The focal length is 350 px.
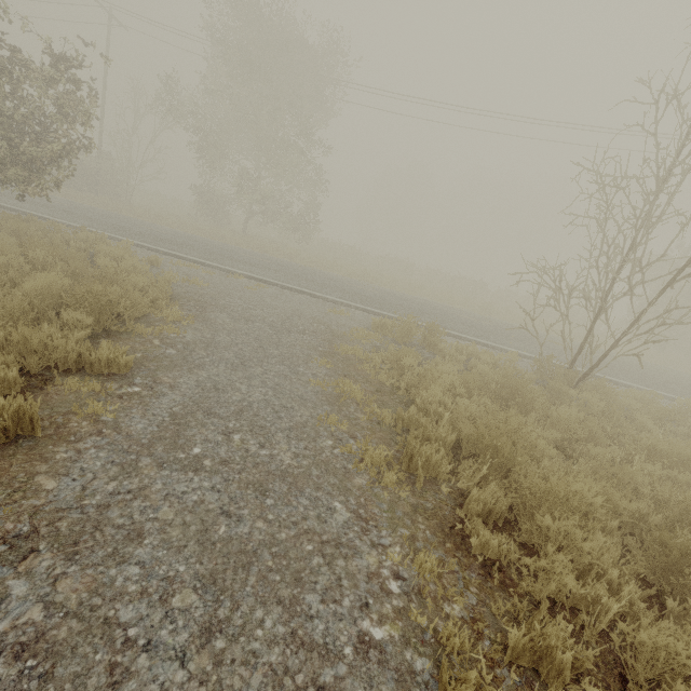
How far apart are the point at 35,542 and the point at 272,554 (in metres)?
1.59

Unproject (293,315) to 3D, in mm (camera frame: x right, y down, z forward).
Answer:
(-1343, -761, 8859)

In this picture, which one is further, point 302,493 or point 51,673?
point 302,493

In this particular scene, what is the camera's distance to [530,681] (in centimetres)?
229

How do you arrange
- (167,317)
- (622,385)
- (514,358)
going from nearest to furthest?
(167,317), (514,358), (622,385)

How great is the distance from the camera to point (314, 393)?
545 centimetres

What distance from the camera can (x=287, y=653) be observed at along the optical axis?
209 centimetres

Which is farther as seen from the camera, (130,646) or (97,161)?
(97,161)

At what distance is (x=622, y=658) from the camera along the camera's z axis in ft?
8.18

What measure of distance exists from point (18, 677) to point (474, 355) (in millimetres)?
8862

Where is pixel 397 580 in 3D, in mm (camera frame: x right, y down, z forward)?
(416, 1864, 2742)

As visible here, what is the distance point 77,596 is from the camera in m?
2.09

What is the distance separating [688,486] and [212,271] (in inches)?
479

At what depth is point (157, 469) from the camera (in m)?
3.19

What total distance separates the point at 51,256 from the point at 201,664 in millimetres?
8053

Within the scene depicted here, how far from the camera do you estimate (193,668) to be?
1.91m

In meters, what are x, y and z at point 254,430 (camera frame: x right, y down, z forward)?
(-1.09, 1.01, 4.13)

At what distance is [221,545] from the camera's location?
2.64 meters

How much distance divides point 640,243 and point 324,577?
8.06 meters

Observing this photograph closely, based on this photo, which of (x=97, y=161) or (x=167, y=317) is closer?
(x=167, y=317)

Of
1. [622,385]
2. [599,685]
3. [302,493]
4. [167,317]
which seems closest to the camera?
[599,685]
